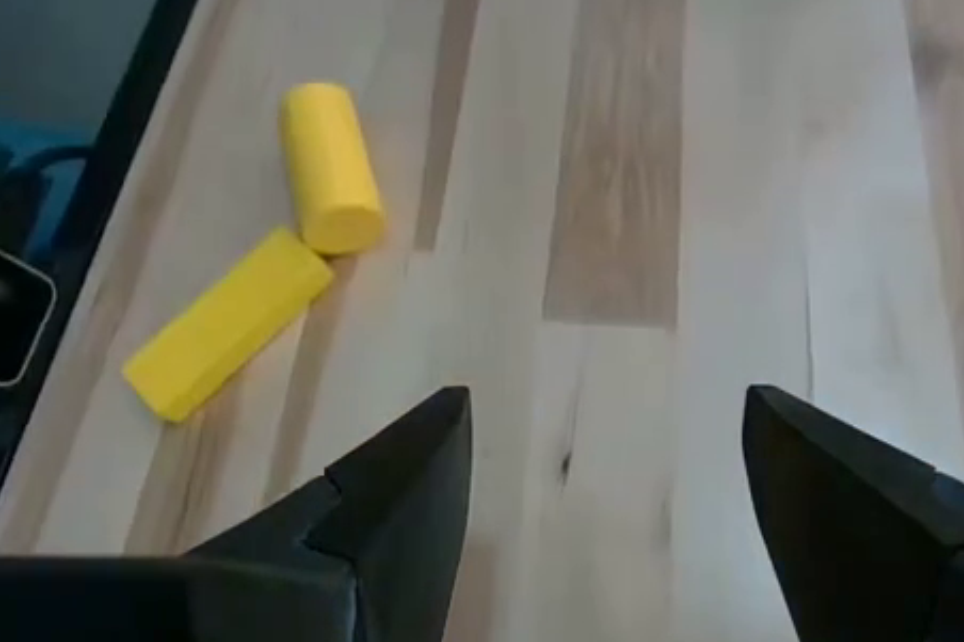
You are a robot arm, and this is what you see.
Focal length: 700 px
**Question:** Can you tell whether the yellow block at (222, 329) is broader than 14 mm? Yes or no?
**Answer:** Yes.

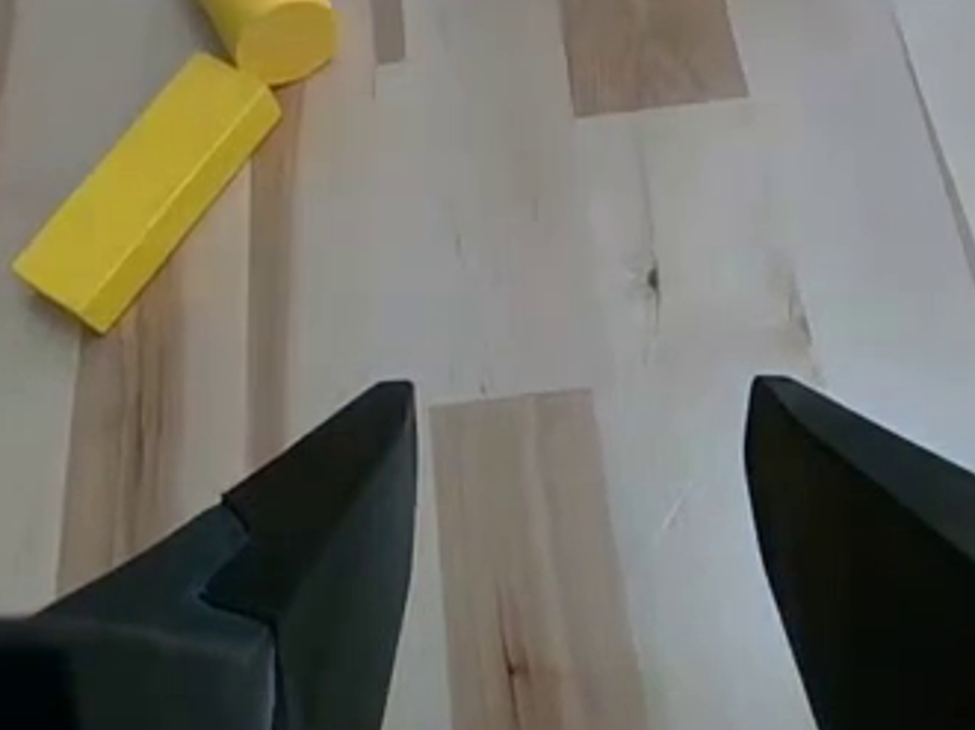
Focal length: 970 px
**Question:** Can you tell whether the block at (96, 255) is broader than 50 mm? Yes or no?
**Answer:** No.

